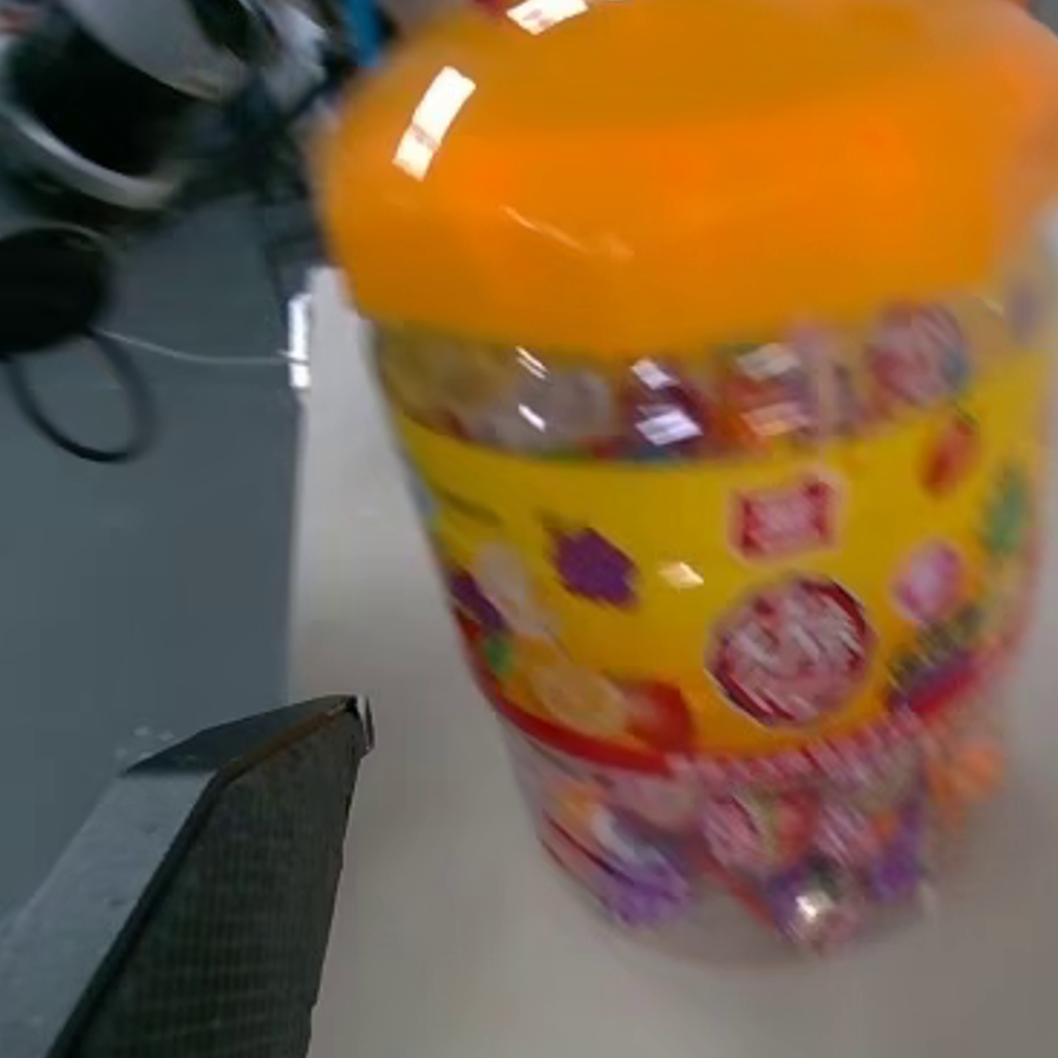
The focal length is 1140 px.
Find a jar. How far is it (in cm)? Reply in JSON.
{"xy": [727, 552], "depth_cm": 18.4}
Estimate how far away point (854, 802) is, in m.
0.23
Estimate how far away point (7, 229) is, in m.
0.35
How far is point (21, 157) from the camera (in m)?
0.35
